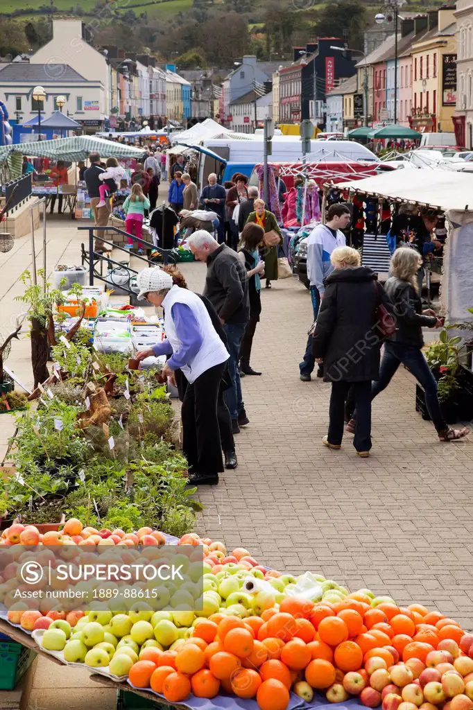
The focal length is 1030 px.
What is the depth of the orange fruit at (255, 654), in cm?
385.9
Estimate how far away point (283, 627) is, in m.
3.939
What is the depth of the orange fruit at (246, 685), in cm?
377.7
